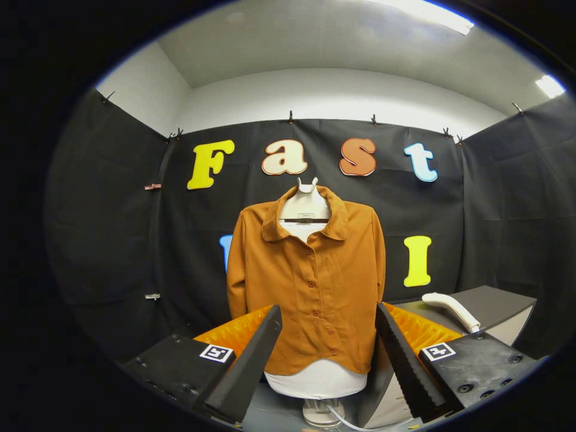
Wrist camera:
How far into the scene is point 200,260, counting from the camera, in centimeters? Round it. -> 100
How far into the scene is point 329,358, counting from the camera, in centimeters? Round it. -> 39
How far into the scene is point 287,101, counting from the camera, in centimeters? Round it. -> 112
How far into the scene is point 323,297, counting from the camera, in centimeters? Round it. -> 46
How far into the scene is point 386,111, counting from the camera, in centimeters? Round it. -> 101
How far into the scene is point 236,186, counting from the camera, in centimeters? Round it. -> 104
